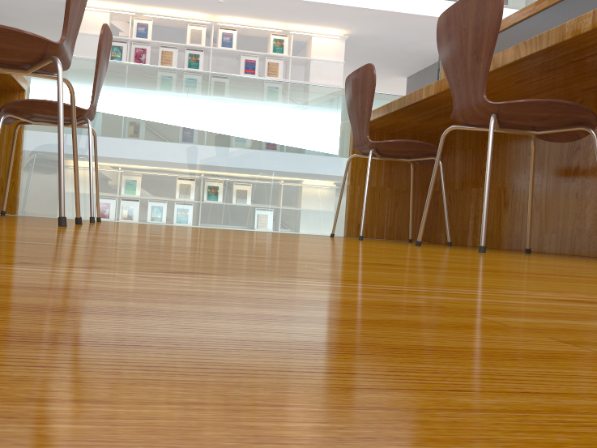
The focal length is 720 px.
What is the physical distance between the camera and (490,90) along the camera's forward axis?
2545 millimetres

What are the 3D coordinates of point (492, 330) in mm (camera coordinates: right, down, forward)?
(65, 36, 246)

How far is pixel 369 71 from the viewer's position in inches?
109

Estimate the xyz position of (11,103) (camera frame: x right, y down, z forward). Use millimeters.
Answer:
(-959, -404, 2354)

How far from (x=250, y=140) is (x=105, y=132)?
71 centimetres

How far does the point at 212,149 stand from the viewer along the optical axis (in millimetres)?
3522

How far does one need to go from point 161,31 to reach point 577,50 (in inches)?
408

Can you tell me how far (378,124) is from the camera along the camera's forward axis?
11.5 ft

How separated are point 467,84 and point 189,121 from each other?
1811mm

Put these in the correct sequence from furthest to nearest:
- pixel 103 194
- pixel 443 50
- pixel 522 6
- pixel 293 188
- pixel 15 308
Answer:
pixel 522 6, pixel 293 188, pixel 103 194, pixel 443 50, pixel 15 308

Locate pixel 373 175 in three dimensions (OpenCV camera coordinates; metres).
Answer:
(0.39, -0.25, 3.70)

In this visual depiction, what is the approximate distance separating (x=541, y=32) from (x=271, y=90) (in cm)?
131

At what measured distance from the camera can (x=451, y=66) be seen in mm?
2061

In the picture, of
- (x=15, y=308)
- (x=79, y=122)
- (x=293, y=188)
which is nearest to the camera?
(x=15, y=308)

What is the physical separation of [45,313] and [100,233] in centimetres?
93

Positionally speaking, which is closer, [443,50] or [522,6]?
[443,50]

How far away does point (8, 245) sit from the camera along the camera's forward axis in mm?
573

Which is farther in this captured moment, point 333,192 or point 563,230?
point 333,192

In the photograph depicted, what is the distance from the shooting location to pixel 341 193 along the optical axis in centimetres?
310

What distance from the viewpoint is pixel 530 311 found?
1.06 ft

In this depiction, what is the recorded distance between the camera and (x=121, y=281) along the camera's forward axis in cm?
33

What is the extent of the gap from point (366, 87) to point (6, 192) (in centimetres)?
144

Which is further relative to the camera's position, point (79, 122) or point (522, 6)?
point (522, 6)
